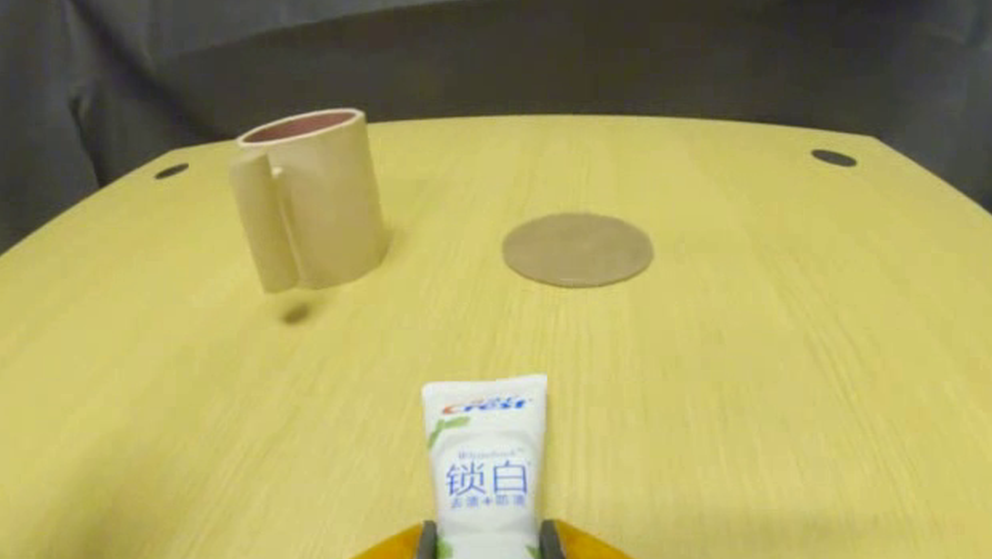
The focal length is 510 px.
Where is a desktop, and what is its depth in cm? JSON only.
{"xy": [832, 386], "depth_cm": 19.5}
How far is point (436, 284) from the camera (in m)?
0.292
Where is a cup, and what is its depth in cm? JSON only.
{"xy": [306, 196], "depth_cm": 25.9}
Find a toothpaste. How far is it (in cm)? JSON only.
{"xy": [484, 518], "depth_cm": 12.7}
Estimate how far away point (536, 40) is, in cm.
56.5
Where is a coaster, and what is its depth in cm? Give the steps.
Position in the image: (578, 249)
Opposite edges: (503, 249), (653, 249)
Size in pixels = 653 - 503 = 150 px
Physical size ≈ 9.5 cm
Depth = focal length · physical size / size in pixels = 510 · 9.5 / 150 = 32.3 cm
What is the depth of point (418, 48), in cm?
59.7
